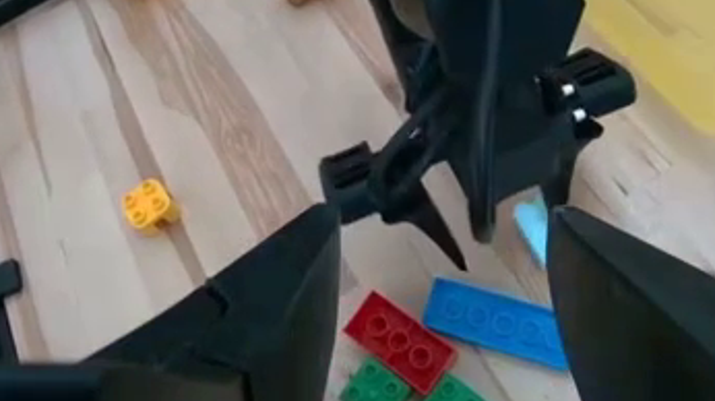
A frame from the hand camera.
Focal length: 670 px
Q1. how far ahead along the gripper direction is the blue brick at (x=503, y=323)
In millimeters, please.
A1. Approximately 242mm

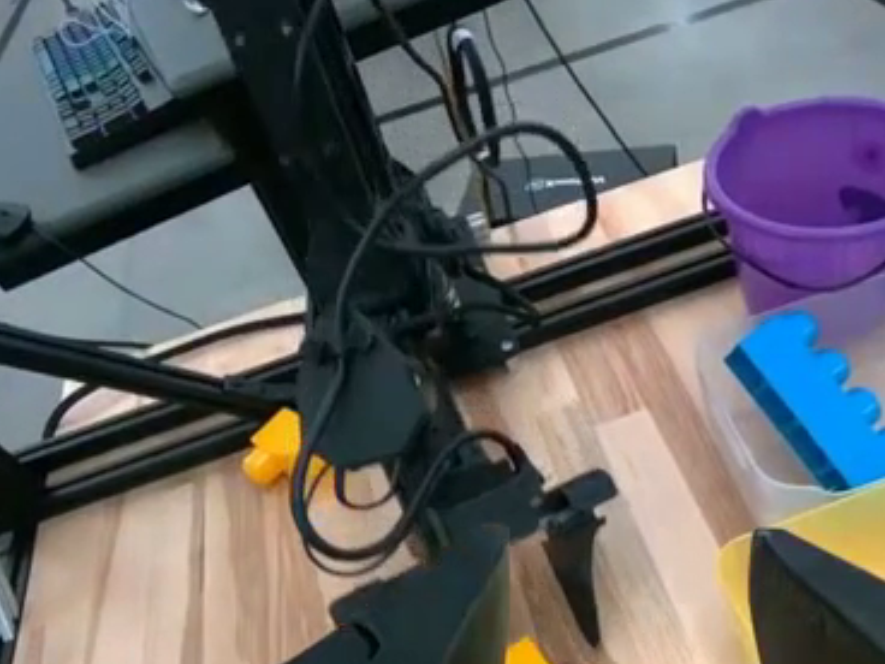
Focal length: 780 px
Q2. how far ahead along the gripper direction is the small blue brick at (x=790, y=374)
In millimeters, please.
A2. Approximately 402mm

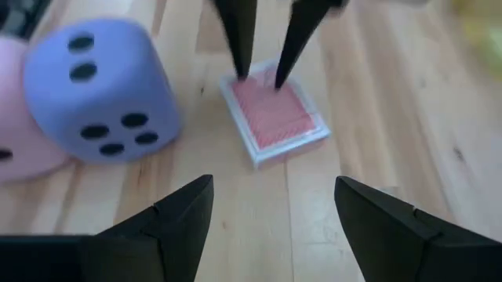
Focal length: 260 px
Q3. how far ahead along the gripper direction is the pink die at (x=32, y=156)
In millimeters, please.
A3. Approximately 72mm

